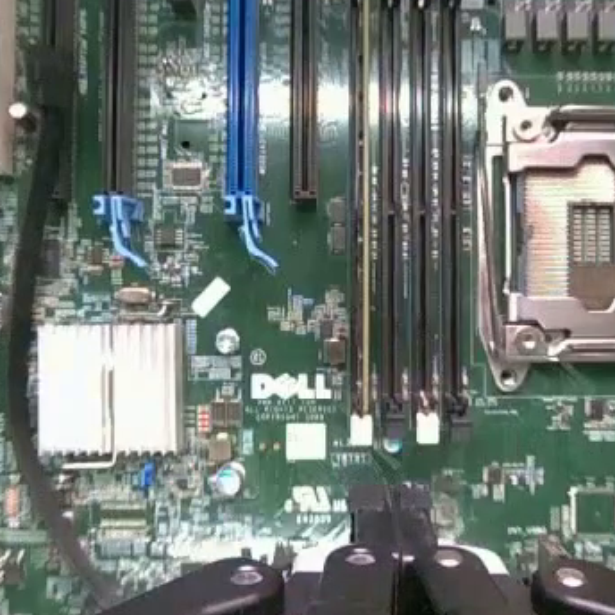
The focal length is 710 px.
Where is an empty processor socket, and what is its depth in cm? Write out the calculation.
Position in the image: (596, 231)
Edges: (591, 107), (593, 362)
Span in the image = sqrt((593 - 591)^2 + (362 - 107)^2) = 255 px
Actual span: about 8.4 cm
Distance = focal length * actual span / span in the image = 710 * 8.4 / 255 = 23.4 cm
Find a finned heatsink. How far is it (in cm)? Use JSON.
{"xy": [108, 388], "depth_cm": 22.6}
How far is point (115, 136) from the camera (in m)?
0.229
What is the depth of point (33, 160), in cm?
21.9
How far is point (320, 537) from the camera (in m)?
0.231
